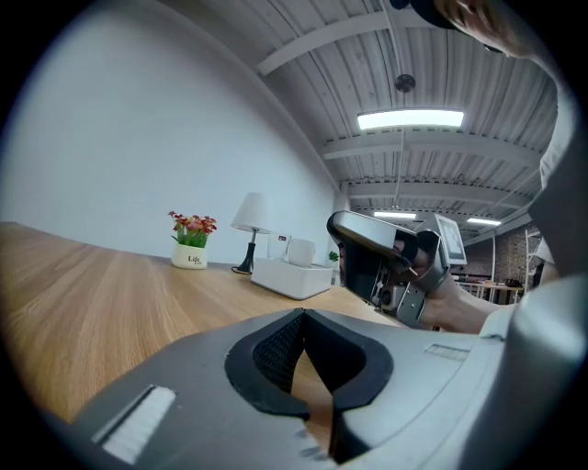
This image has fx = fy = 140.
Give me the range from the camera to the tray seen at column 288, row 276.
about 1.2 ft
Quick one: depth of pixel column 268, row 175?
about 4.6 ft
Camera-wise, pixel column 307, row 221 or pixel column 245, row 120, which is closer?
pixel column 245, row 120
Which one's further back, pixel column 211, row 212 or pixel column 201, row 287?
pixel column 211, row 212
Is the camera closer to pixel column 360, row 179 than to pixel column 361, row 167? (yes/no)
no
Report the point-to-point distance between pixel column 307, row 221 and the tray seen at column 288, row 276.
about 6.0 ft
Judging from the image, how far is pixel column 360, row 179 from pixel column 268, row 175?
about 8.4 ft
